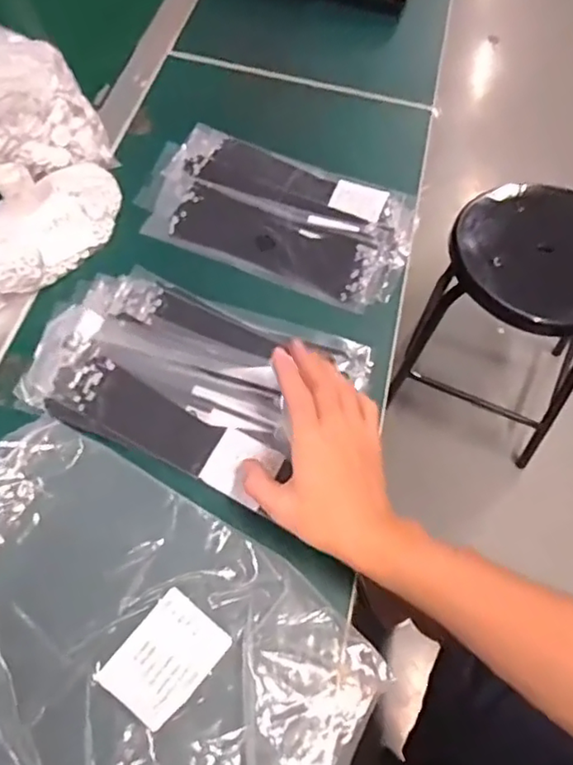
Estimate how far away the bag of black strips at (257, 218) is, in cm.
64.3
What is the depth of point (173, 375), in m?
0.518
